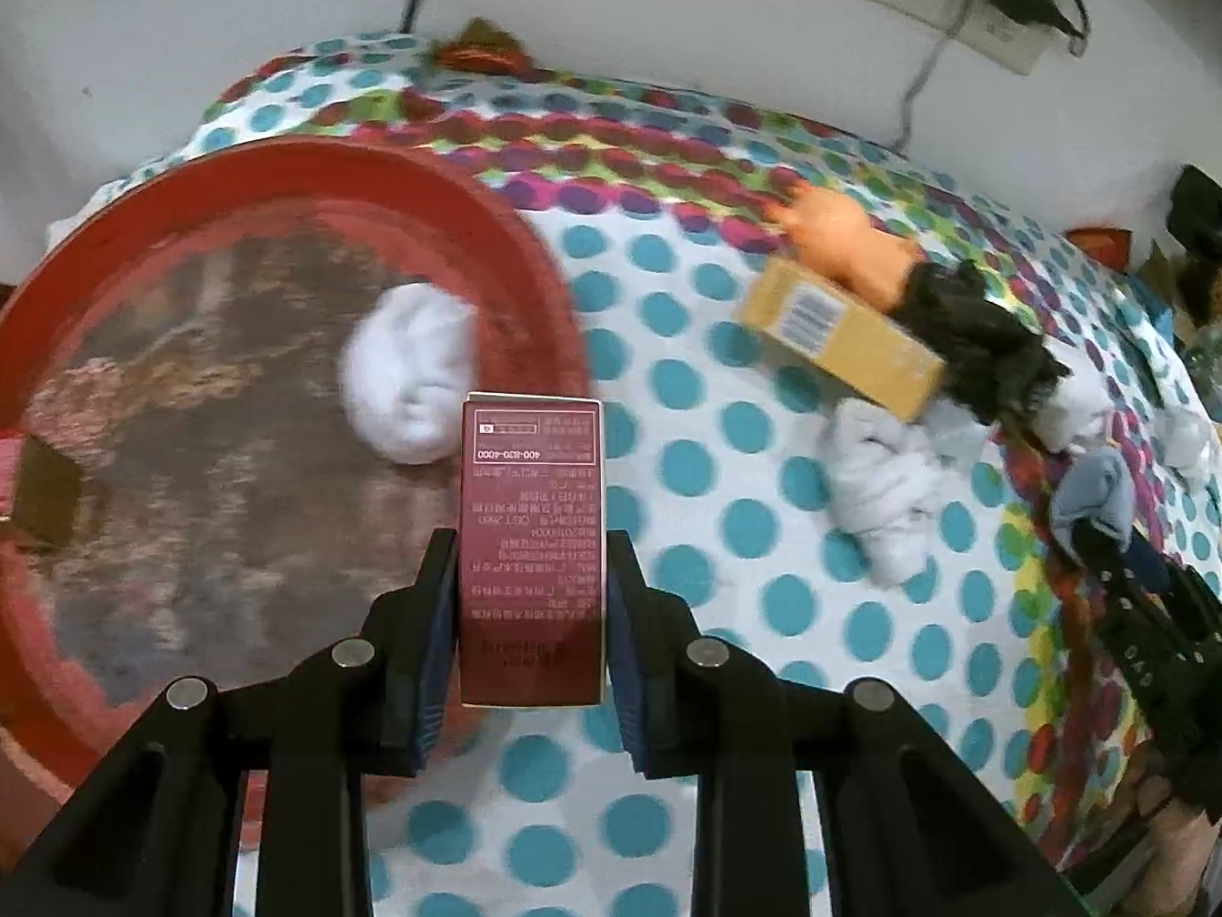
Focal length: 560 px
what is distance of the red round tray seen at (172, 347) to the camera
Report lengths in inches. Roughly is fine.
The depth is 9 inches.
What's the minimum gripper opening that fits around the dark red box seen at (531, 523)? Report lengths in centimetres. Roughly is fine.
Best guess: 3 centimetres.
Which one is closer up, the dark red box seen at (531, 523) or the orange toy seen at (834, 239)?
The dark red box is closer.
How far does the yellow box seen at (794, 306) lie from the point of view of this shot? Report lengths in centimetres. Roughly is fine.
Its depth is about 20 centimetres.
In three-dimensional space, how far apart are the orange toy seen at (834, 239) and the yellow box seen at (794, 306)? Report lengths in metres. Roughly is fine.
Just about 0.07 metres.
